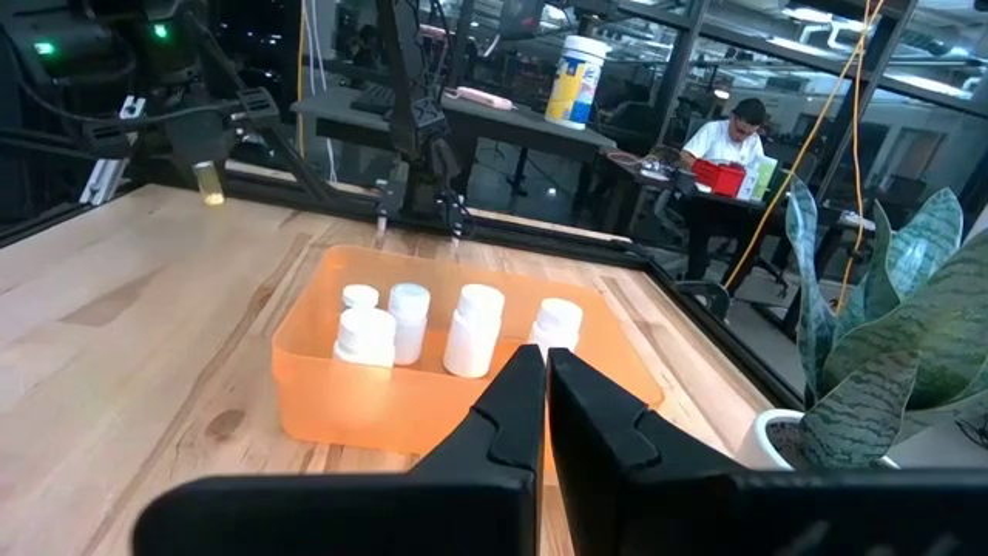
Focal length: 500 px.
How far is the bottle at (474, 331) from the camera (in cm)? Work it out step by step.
Actual span ~ 3.9 cm
Edges: (450, 326), (497, 336)
Span in pixels = sqrt((497 - 450)**2 + (336 - 326)**2) = 48 px
Depth = focal length * actual span / span in pixels = 500 * 3.9 / 48 = 40.6 cm
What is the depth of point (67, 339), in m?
0.35
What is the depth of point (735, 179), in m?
2.43
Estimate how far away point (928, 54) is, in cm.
349.4
